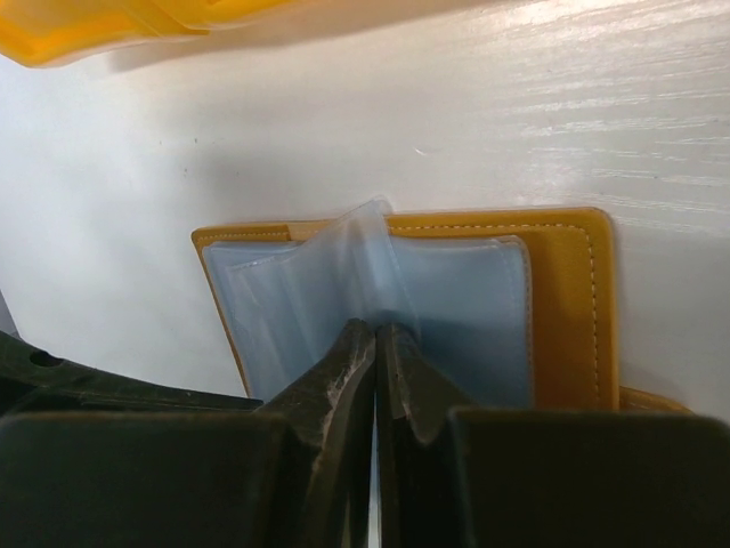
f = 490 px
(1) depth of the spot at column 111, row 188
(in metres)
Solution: It's about 0.261 m away.
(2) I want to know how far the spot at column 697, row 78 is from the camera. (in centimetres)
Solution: Maybe 8.2 cm.
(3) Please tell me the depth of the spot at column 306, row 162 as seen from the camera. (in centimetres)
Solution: Approximately 15.5 cm.
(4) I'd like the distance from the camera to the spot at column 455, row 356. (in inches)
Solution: 5.4 in or so.
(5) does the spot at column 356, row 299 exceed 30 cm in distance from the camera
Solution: No.
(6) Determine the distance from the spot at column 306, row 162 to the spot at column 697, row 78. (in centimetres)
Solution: Roughly 10.6 cm.
